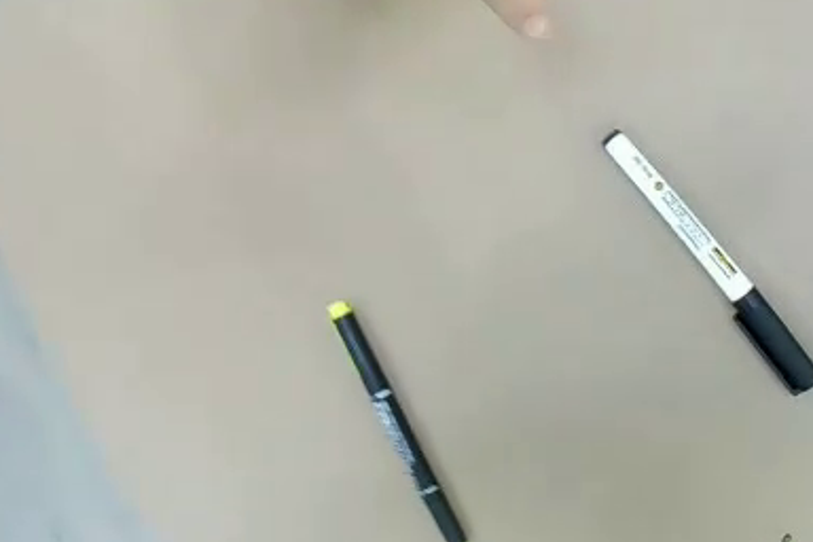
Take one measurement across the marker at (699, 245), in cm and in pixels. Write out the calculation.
Real span ≈ 13.7 cm
Opposite edges: (611, 133), (810, 386)
Span in the image = √((810 - 611)² + (386 - 133)²) = 322 px
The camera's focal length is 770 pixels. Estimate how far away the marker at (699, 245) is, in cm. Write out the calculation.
Distance = focal length × real span / span in the image = 770 × 13.7 / 322 = 32.8 cm
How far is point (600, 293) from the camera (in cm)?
33.2
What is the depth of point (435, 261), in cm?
34.7
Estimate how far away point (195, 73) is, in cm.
35.9
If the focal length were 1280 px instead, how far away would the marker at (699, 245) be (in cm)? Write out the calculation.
Distance = focal length × real span / span in the image = 1280 × 13.7 / 322 = 54.5 cm
